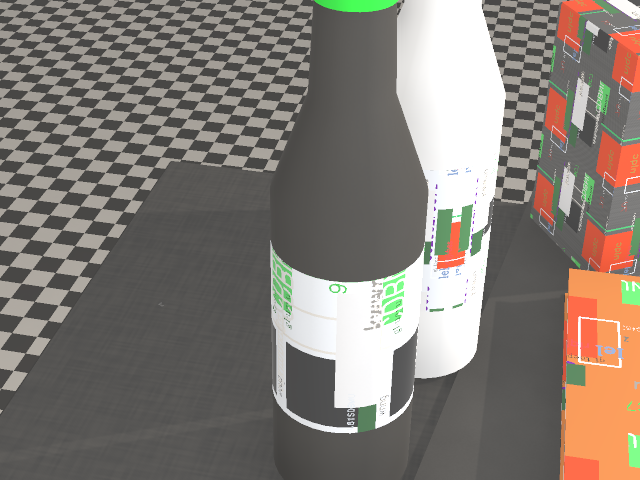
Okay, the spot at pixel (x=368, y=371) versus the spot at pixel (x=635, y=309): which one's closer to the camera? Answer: the spot at pixel (x=368, y=371)
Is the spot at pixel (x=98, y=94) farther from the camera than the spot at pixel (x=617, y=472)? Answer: yes
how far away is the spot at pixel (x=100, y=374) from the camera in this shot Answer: 548 mm
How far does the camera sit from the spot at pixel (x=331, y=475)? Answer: 472 mm
